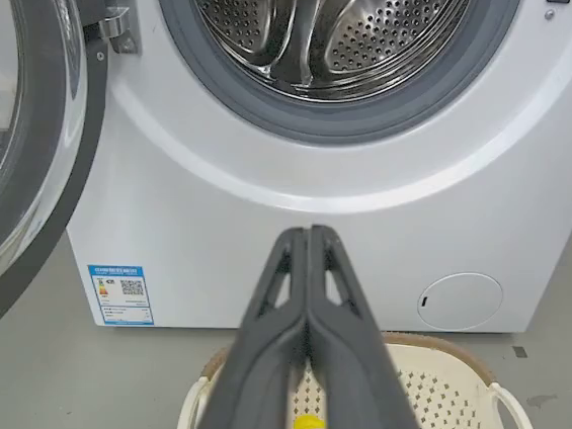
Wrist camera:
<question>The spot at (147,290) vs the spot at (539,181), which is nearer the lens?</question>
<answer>The spot at (539,181) is closer to the camera.</answer>
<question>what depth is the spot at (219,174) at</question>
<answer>It's roughly 56 centimetres from the lens.</answer>
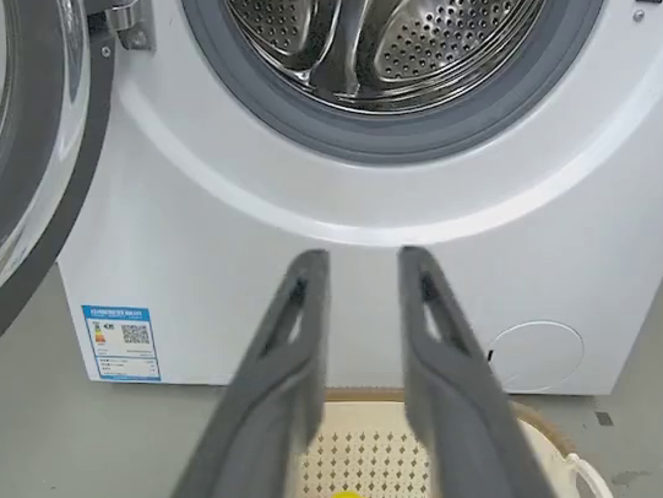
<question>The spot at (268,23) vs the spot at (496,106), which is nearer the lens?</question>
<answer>The spot at (496,106) is closer to the camera.</answer>
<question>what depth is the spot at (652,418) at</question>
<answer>It's roughly 70 centimetres from the lens.</answer>
